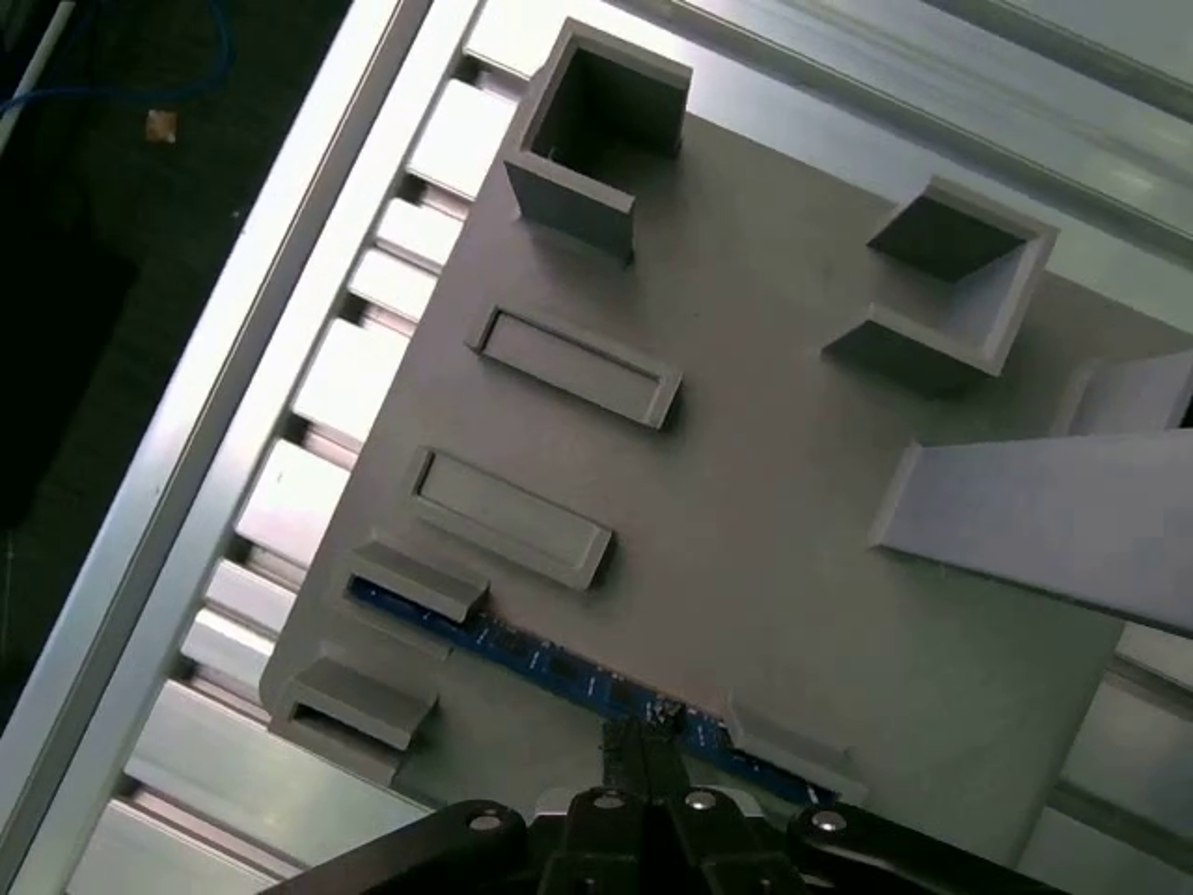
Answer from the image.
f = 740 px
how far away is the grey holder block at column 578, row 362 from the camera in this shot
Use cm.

20.1cm

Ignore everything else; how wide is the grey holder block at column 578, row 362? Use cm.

1.7cm

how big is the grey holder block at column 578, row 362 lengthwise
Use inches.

2.2in

